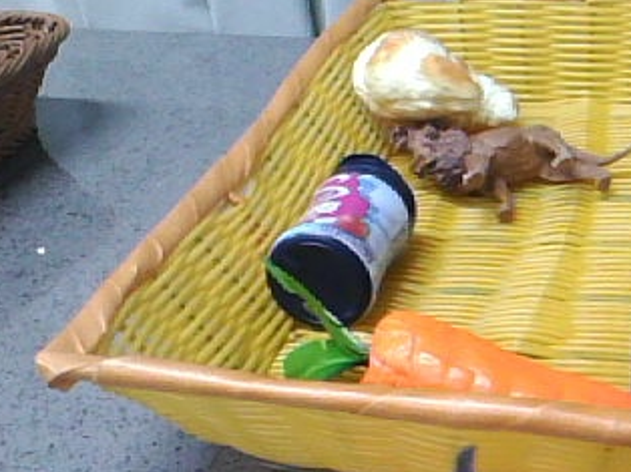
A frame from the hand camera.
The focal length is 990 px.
Work out which of the orange carrot at 416,350 and the small can is closer to the camera.
[A] the orange carrot [B] the small can
A
How broad is the small can?
[A] 69 mm [B] 43 mm [C] 113 mm [D] 26 mm
B
